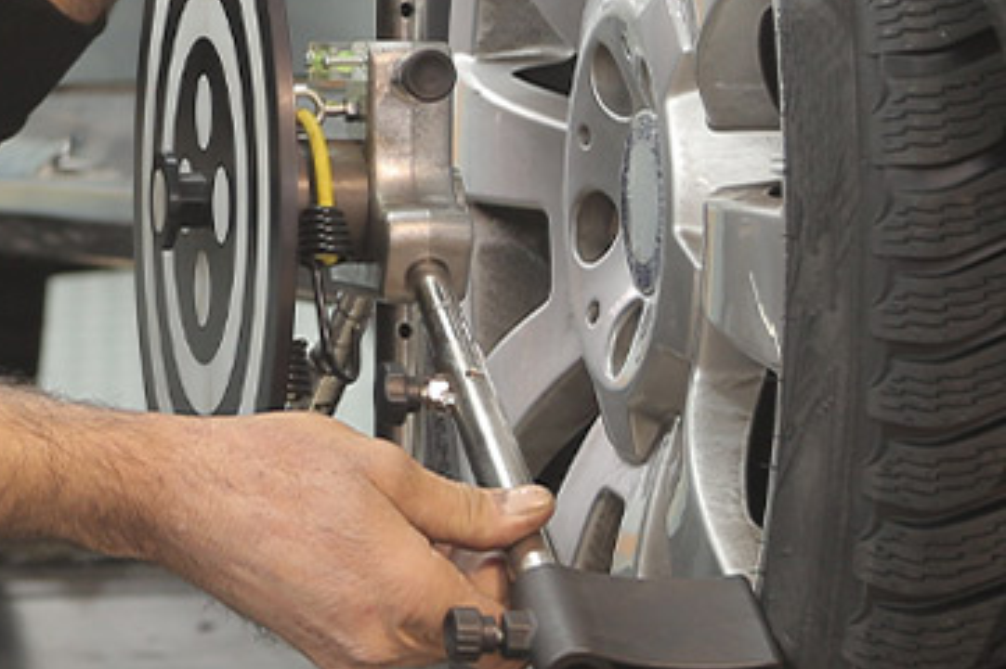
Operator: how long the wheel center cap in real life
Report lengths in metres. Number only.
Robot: 0.06
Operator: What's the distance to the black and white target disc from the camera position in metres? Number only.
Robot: 1.41
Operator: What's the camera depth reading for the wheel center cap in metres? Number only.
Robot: 1.42
